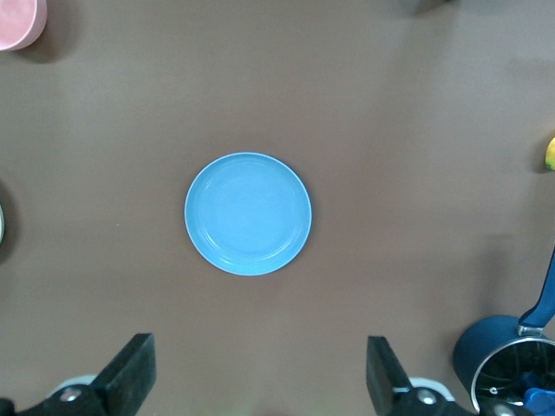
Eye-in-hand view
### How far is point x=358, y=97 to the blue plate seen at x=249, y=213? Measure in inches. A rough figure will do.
I'd say 10 in.

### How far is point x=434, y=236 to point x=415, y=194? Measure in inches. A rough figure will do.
I'd say 3 in.

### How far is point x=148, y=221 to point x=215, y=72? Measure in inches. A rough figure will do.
I'd say 10 in.

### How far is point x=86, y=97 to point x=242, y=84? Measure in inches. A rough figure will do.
I'd say 10 in.

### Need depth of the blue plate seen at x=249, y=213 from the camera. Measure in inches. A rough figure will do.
The camera is 23 in from the blue plate seen at x=249, y=213.

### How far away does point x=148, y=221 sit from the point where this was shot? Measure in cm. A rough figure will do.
Depth: 60 cm.

